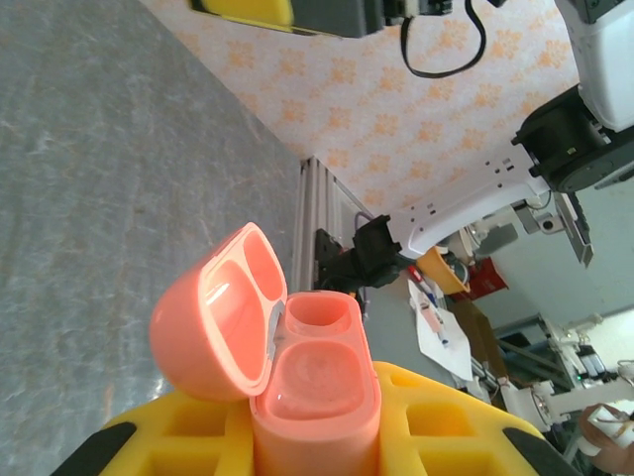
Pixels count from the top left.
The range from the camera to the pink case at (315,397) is 63 millimetres.
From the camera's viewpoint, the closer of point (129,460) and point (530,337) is point (129,460).
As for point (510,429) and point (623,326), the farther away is point (623,326).
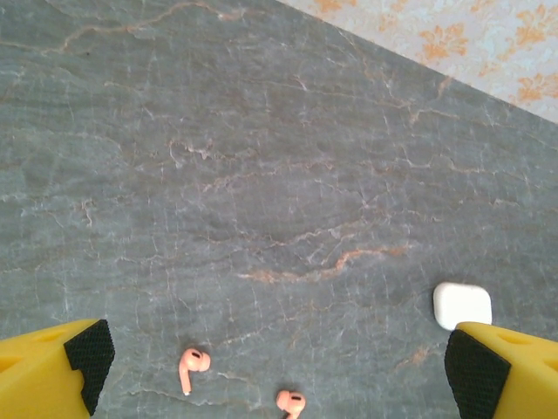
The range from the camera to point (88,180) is 285 millimetres.
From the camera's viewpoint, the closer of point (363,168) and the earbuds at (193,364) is the earbuds at (193,364).
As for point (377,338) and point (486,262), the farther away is point (486,262).
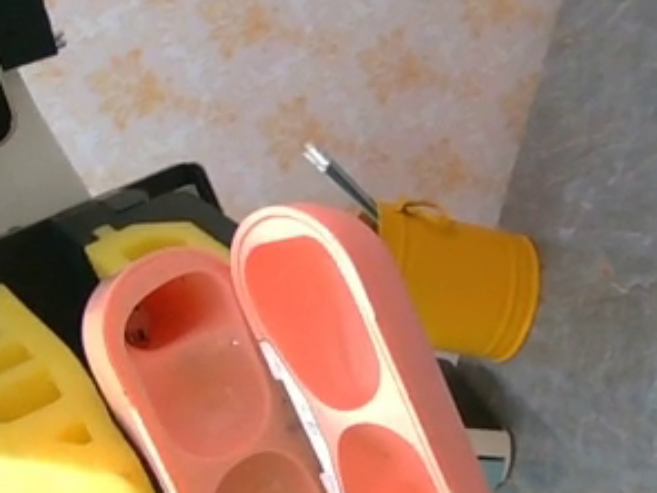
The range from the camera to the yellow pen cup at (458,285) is 560 millimetres.
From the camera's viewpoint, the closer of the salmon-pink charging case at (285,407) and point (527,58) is the salmon-pink charging case at (285,407).
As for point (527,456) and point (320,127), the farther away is point (320,127).
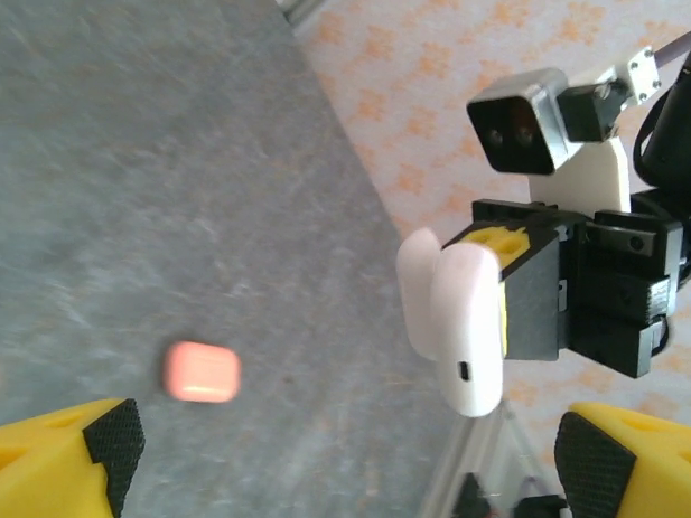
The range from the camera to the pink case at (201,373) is 341 millimetres.
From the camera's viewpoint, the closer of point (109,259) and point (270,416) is point (109,259).
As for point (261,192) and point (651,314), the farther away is point (261,192).
